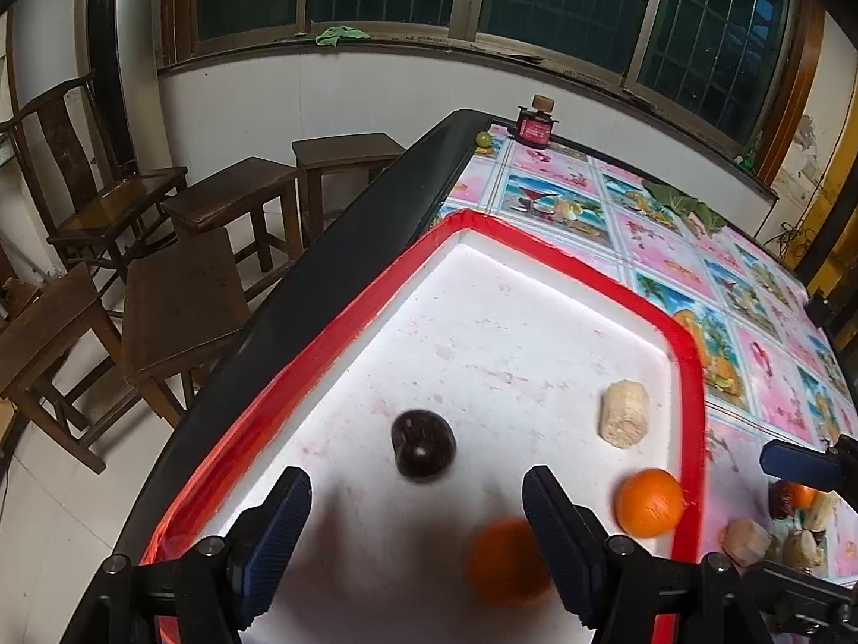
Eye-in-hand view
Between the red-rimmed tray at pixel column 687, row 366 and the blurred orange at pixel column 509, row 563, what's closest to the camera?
That would be the blurred orange.
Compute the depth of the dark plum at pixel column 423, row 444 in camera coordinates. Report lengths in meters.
Maybe 0.143 m.
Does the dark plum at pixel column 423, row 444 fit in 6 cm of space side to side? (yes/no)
Yes.
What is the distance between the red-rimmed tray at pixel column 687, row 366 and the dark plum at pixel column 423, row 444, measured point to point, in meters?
They're about 0.209 m apart.
